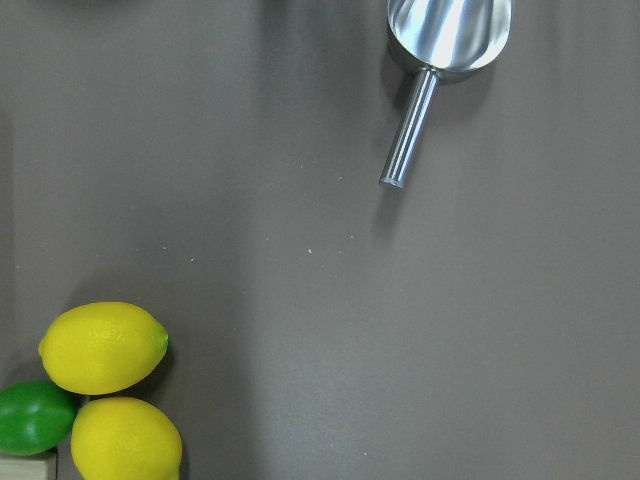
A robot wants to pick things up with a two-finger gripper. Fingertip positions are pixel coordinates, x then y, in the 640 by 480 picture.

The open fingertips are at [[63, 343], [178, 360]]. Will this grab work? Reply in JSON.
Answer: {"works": false, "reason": "finger_hits_object"}

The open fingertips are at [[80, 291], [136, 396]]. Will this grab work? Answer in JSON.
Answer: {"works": true}

